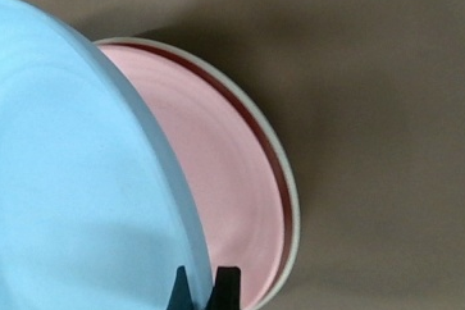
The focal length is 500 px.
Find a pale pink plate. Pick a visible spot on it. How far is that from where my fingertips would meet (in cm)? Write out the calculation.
Where the fingertips would meet: at (208, 293), depth ≈ 16.4 cm
Pale pink plate: at (226, 144), depth ≈ 27.2 cm
Forward = object depth − fingertip depth = 27.2 − 16.4 = 10.8 cm
Right of the fingertips ≈ 0.2 cm
Down from the fingertips ≈ -4.3 cm
Total distance = √(forward² + right² + down²) = √(10.8² + 0.2² + (-4.3)²) = 11.6 cm
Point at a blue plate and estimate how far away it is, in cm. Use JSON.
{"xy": [49, 219], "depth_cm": 21.3}
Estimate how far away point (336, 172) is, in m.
0.282
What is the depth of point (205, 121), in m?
0.273
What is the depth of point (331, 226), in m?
0.295
